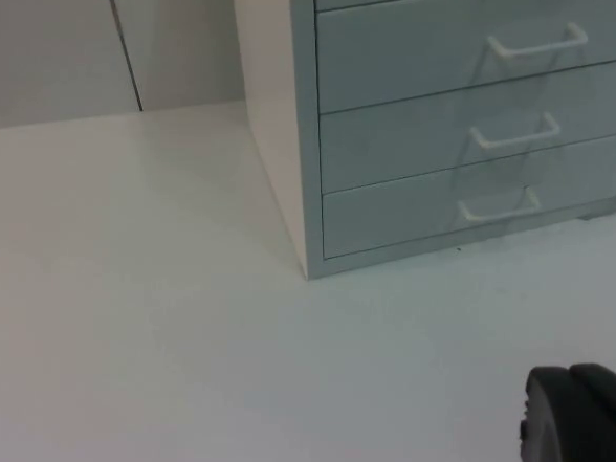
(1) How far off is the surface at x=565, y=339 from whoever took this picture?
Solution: The surface at x=565, y=339 sits about 52.2 centimeters away.
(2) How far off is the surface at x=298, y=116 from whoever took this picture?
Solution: The surface at x=298, y=116 sits about 45.5 centimeters away.
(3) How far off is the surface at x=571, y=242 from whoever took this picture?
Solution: The surface at x=571, y=242 sits about 60.3 centimeters away.
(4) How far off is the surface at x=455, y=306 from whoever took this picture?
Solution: The surface at x=455, y=306 sits about 55.0 centimeters away.
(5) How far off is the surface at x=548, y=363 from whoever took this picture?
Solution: The surface at x=548, y=363 sits about 50.6 centimeters away.
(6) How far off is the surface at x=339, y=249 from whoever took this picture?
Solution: The surface at x=339, y=249 sits about 56.4 centimeters away.
